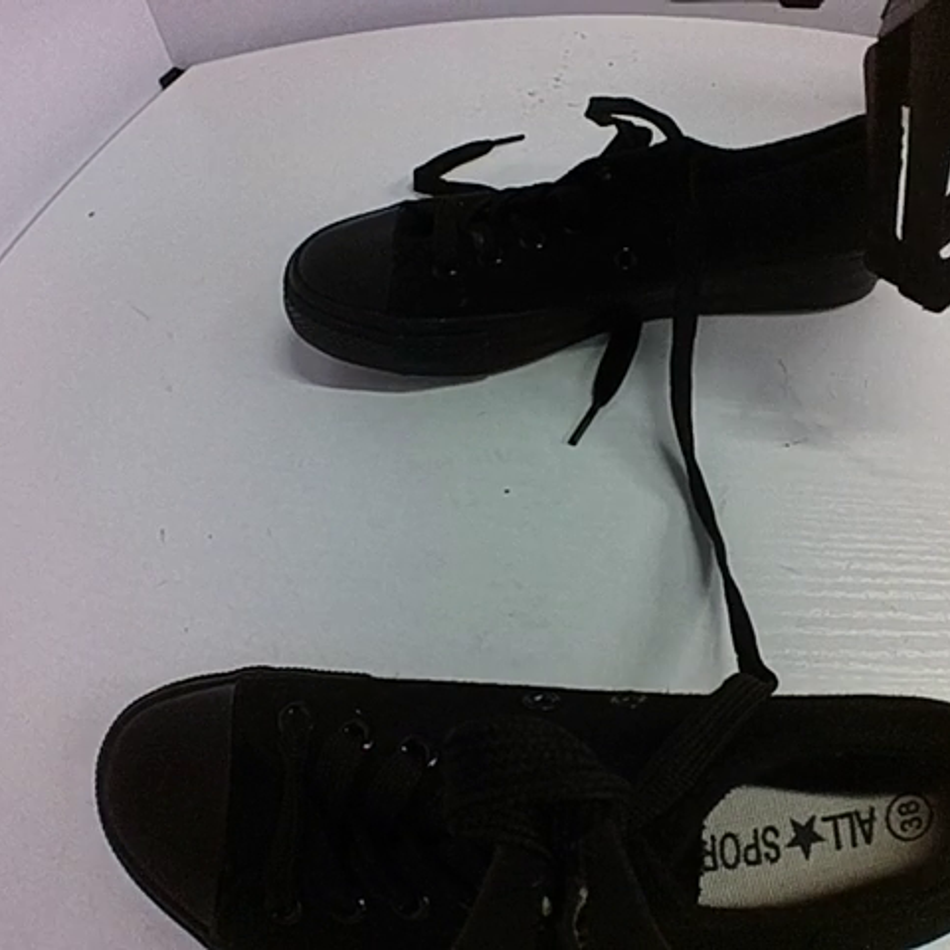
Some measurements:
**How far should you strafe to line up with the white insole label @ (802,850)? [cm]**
5.7cm to the right

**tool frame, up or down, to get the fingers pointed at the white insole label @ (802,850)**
down

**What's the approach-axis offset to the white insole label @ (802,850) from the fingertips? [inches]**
0.9in

